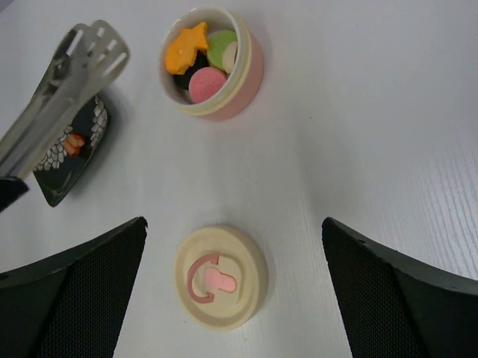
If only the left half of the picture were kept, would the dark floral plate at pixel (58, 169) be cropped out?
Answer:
no
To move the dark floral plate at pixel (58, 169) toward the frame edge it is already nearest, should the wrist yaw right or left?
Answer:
right
